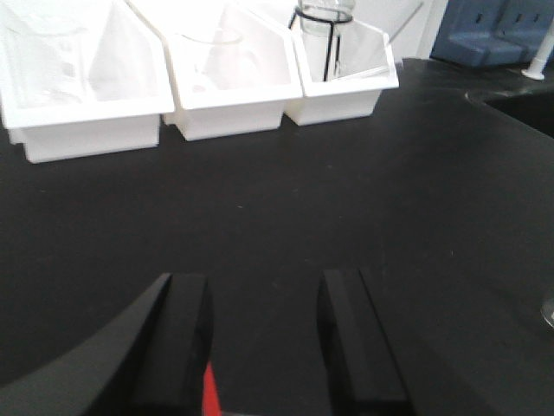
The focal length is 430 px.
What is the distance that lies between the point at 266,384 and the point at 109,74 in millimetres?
441

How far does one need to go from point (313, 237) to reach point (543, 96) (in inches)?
27.07

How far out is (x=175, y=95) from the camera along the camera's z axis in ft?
1.55

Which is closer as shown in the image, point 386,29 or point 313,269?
point 313,269

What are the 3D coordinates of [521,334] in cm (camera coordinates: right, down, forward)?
(19.8, 11.1, 33.2)

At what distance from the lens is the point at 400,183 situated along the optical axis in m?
0.49

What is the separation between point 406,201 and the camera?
1.518ft

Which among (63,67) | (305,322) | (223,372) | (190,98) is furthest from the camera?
(63,67)

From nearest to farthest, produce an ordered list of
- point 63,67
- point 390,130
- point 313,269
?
point 313,269, point 63,67, point 390,130

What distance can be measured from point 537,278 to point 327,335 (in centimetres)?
37.2

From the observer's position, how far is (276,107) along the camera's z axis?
1.756 ft

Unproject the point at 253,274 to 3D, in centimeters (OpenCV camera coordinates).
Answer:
(-1.0, 6.9, 35.0)

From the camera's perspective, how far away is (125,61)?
51.4 centimetres

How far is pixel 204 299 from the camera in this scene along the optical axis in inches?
4.16

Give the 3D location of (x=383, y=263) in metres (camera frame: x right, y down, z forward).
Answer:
(0.104, 0.065, 0.379)

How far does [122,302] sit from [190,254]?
0.225 feet

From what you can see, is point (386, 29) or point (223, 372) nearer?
point (223, 372)

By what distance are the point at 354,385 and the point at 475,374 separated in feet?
0.90

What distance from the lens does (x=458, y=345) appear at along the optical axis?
31.7 centimetres

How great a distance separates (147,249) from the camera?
358mm

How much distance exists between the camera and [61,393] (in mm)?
65

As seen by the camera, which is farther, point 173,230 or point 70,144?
point 70,144

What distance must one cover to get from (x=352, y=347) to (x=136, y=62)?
0.47 metres
